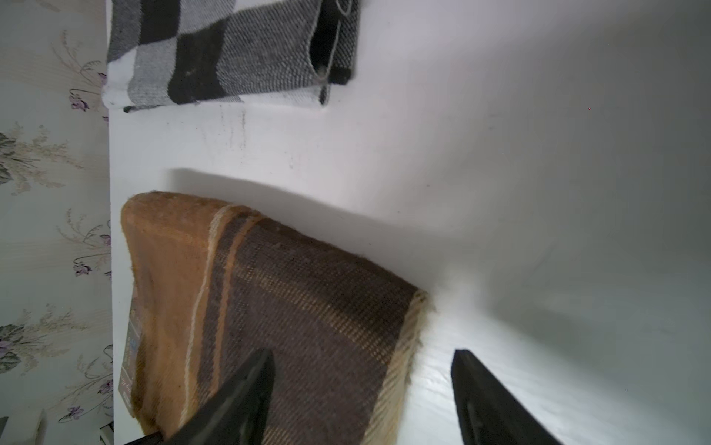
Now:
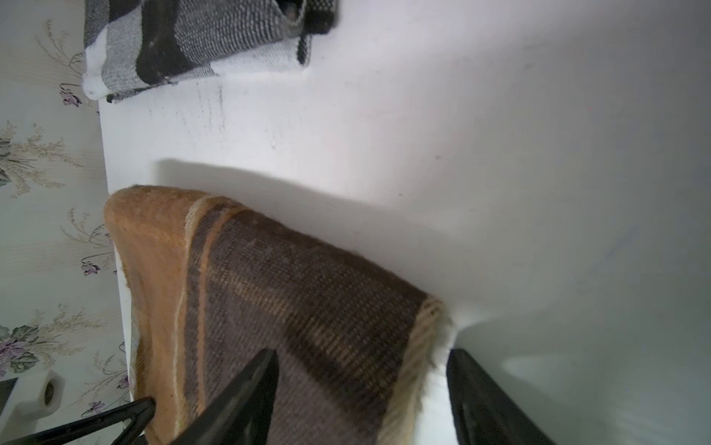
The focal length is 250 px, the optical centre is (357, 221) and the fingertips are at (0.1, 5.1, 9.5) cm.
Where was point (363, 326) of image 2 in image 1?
[369, 310]
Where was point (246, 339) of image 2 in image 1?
[266, 326]
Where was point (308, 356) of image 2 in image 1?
[323, 336]
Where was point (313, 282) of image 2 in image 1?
[329, 277]
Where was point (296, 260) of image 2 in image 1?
[315, 260]
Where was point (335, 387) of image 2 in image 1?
[345, 359]
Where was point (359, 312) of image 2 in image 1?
[367, 299]
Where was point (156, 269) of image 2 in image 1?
[171, 269]
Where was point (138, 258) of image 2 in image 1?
[152, 258]
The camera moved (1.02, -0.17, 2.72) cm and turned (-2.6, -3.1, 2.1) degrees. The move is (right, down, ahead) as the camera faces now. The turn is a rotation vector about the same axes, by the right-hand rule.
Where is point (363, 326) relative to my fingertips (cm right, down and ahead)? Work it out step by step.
Match in image 1: (369, 310)
Lens distortion: small
Corrected for the turn = (369, 310) rotated by (2.6, 3.1, -2.1) degrees = (385, 297)
Parallax in y = 297 − 326 = -29 px
Pixels from centre = 297 − 221 = 76 px
Depth = (focal length × move down − pixels from centre × move ahead) / parallax = (250 × (-0.17) − 76 × 2.72) / (-29) = (-42.5 − 206.72) / (-29) = -249.22 / (-29) = 8.6 cm
Right of the camera ≈ 0.2 cm
Down from the camera ≈ 3.4 cm
Offset = (right, down, depth) − fingertips = (0.2, 3.4, 8.6) − (0.1, 5.1, 9.5) = (0.1, -1.7, -0.9) cm
Between the fingers? no
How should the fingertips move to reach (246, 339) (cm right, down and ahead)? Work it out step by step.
Match in image 1: (266, 326)
Lens distortion: small
Corrected for the turn = (266, 326) rotated by (2.6, 3.1, -2.1) degrees = (286, 314)
Parallax in x = 286 − 246 = 40 px
Pixels from centre = 286 − 357 = -71 px
Depth = (focal length × move right − pixels from centre × move ahead) / parallax = (250 × 1.02 − (-71) × 2.72) / 40 = (255 − (-193.12)) / 40 = 448.12 / 40 = 11.2 cm
Right of the camera ≈ -5.0 cm
Down from the camera ≈ 5.0 cm
Offset = (right, down, depth) − fingertips = (-5.0, 5.0, 11.2) − (0.1, 5.1, 9.5) = (-5.1, -0.1, 1.7) cm
Between the fingers? no
